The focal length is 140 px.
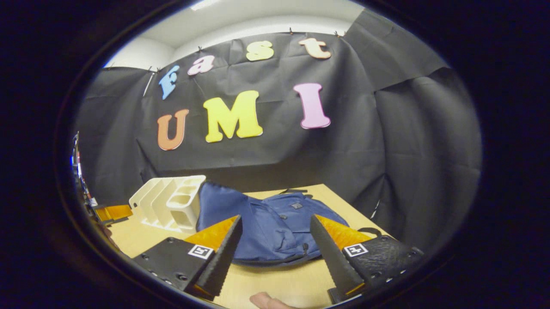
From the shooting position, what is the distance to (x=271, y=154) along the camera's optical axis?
0.757 meters

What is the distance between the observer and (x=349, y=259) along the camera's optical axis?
2.27 inches

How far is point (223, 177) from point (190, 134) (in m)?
0.397

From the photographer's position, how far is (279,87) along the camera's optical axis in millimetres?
705

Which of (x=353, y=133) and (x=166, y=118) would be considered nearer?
(x=353, y=133)

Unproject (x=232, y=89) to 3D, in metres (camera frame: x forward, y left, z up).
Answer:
(0.734, 0.250, 0.558)

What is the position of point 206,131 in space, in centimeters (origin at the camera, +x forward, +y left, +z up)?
(78.2, 40.6, 25.2)

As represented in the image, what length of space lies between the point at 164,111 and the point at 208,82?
0.444 metres

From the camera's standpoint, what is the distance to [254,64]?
703 millimetres

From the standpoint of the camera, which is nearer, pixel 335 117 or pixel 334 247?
pixel 334 247

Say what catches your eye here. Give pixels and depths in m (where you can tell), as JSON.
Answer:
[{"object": "table", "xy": [335, 201], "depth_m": 0.589}, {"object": "navy blue schoolbag", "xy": [275, 225]}]

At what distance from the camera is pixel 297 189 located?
81.1cm

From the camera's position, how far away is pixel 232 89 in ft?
2.409

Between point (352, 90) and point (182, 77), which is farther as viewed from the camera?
point (182, 77)

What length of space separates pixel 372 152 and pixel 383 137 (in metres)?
0.118

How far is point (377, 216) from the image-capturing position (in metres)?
0.687

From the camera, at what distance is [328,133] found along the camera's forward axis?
702 mm

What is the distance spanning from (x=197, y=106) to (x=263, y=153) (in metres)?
0.589
